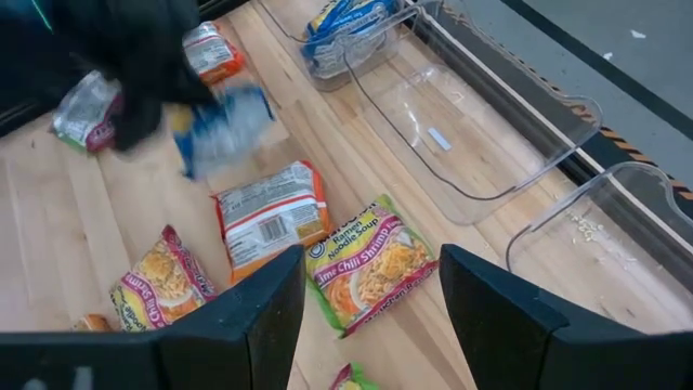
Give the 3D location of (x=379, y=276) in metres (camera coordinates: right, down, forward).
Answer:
(0.036, 0.082, 0.369)

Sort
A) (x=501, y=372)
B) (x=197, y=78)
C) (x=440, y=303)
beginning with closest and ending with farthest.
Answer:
(x=501, y=372), (x=197, y=78), (x=440, y=303)

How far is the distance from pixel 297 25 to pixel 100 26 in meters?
0.389

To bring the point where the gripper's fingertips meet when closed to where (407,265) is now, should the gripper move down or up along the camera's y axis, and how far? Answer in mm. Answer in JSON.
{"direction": "down", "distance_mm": 53}

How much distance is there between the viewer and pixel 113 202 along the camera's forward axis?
1.669 ft

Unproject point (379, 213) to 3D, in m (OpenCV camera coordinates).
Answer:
(0.039, 0.018, 0.404)

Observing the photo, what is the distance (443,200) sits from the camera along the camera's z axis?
44.0cm

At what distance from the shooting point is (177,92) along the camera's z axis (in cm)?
32.1

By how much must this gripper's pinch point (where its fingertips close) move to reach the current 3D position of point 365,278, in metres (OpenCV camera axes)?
(0.011, 0.066, 0.262)

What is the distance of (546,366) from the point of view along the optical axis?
2.41 inches

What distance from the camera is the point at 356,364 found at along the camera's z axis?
378 mm

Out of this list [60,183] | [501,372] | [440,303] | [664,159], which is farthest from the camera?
[664,159]

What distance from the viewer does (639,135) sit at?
1.305 metres

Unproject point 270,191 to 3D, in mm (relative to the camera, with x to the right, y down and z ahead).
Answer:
(-91, -8, 429)

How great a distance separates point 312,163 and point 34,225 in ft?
1.377

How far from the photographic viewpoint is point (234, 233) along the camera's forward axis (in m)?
0.422

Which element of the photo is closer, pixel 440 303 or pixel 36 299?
pixel 440 303

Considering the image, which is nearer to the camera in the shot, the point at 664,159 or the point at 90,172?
the point at 90,172

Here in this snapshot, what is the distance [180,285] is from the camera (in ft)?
1.289

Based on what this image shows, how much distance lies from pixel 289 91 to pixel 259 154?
0.115 metres

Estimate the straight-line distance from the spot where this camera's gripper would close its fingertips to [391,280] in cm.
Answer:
26.9

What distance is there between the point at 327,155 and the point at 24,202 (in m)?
0.469

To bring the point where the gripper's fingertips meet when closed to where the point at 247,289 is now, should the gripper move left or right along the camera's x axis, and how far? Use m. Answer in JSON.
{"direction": "left", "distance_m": 0.031}

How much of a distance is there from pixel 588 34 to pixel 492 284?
1.907m

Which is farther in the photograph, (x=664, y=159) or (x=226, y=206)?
(x=664, y=159)

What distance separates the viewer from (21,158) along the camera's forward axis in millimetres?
569

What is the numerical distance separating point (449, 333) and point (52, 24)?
42.2 cm
